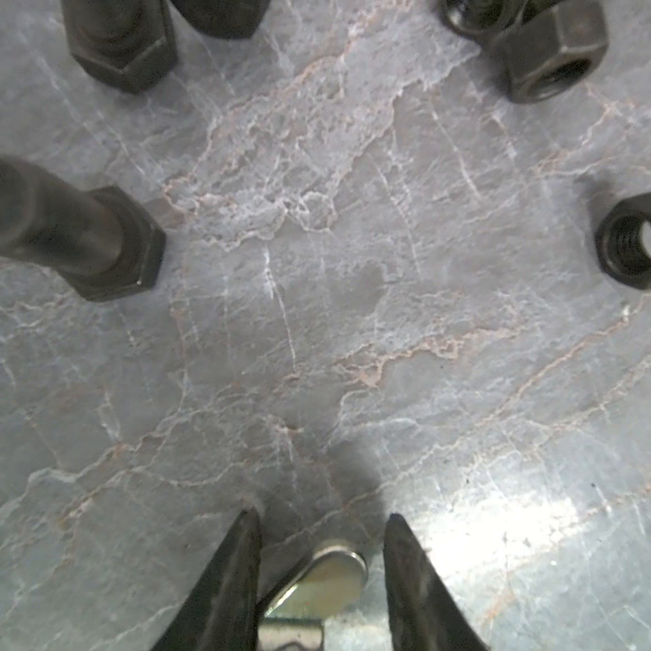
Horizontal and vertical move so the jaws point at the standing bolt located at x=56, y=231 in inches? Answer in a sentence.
Lining the jaws up with the standing bolt located at x=56, y=231 requires a translation of 1.8 inches left and 2.8 inches up.
